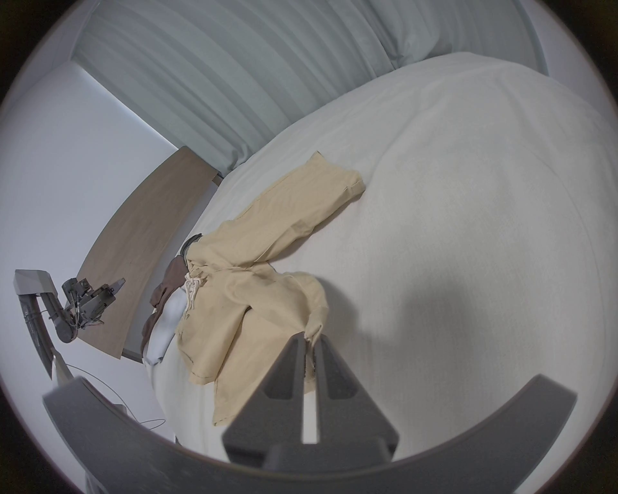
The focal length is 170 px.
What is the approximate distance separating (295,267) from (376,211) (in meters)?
0.114

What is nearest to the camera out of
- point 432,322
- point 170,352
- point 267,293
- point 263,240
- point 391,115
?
point 432,322

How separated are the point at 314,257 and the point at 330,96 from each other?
1.097m

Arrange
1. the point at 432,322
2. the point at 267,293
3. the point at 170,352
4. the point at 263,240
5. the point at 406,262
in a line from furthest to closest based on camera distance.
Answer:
the point at 170,352, the point at 263,240, the point at 267,293, the point at 406,262, the point at 432,322

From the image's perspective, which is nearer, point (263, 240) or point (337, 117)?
point (263, 240)

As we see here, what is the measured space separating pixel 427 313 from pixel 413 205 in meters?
0.100

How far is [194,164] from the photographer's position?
1.103 m

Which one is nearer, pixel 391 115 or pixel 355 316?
pixel 355 316

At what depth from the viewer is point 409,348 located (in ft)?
0.304

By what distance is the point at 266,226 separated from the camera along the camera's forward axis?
0.227 metres

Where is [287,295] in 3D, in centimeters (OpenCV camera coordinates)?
(-2.0, 4.3, 14.9)

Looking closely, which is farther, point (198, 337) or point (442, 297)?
point (198, 337)

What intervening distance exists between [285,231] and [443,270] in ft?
0.543

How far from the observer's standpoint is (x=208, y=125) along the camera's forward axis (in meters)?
0.940

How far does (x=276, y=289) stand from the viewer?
158 mm

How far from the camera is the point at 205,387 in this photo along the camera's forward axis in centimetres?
18.8

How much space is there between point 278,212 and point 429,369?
0.948ft

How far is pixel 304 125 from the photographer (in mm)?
695

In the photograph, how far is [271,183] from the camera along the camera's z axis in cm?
44.5

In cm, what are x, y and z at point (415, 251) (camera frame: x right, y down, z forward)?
(8.8, 0.3, 12.4)

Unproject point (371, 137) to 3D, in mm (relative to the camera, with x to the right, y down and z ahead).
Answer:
(118, -207, 268)

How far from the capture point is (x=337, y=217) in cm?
20.4

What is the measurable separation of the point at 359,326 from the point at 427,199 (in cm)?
13.2
